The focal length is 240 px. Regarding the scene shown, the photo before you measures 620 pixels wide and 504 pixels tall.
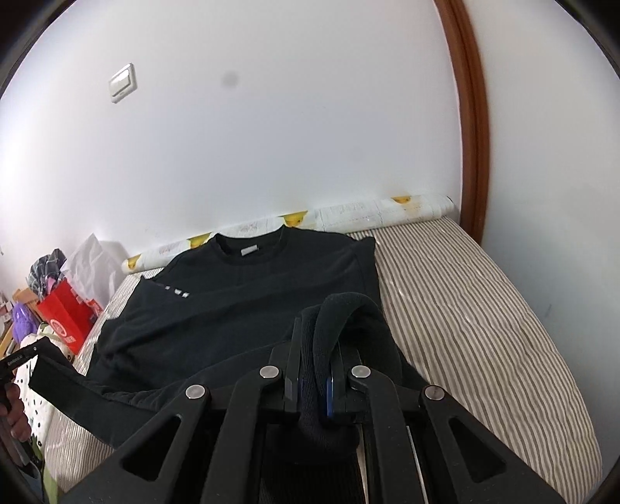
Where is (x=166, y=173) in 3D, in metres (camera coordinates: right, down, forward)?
(-0.375, -0.220, 0.501)

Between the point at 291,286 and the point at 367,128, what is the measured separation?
0.388 meters

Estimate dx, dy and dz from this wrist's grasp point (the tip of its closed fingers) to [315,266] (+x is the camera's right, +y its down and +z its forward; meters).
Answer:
(0.003, -0.024, 0.300)

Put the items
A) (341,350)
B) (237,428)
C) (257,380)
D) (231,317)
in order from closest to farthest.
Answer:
(237,428) < (257,380) < (341,350) < (231,317)

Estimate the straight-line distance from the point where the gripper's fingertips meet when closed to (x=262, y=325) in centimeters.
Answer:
22.0

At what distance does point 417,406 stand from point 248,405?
0.178ft

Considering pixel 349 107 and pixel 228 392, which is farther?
pixel 349 107

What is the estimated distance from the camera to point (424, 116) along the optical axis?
452 millimetres

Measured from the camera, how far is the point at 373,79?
41.2 centimetres

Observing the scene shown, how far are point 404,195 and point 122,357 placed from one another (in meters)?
0.716

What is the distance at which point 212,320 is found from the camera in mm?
353

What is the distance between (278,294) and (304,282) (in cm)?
5.1

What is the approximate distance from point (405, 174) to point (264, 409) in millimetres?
590

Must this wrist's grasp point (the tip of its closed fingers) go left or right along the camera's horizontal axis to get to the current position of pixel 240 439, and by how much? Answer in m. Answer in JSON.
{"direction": "left", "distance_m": 0.020}

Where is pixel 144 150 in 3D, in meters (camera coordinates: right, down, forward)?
(-0.431, -0.279, 0.456)

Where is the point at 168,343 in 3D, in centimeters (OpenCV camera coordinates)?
(-24.0, 13.9, 32.9)

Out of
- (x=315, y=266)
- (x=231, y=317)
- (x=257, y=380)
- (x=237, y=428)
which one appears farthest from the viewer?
(x=315, y=266)

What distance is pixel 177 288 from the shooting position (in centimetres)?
45.6

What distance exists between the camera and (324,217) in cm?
56.7

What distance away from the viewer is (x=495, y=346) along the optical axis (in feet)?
0.774

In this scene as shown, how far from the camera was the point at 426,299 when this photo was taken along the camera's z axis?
33.8 cm

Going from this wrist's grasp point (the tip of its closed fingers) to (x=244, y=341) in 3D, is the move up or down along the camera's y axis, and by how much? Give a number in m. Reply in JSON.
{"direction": "down", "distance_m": 0.076}

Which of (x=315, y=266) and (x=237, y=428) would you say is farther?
(x=315, y=266)

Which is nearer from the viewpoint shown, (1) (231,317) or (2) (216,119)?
(1) (231,317)

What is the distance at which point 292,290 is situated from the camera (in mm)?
384

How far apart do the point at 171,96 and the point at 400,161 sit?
1.892ft

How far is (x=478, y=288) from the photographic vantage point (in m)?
0.326
